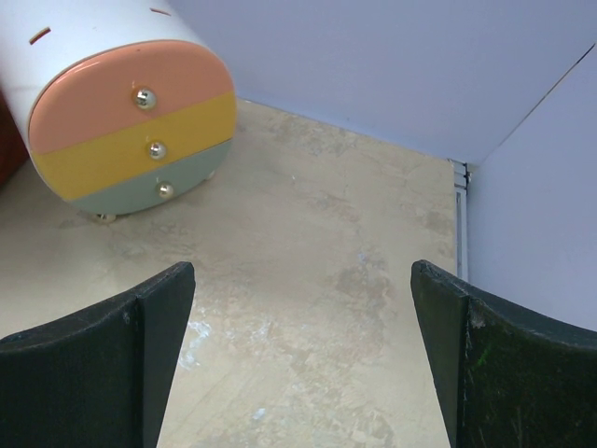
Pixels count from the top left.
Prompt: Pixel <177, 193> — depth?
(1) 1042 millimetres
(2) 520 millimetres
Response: 2

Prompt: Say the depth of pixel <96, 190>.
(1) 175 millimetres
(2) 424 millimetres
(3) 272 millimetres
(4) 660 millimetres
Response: 2

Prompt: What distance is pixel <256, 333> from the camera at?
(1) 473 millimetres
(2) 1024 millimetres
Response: 1

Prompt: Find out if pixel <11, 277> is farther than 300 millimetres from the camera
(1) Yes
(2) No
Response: 1

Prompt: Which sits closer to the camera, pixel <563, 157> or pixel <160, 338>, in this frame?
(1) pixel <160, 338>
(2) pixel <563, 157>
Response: 1

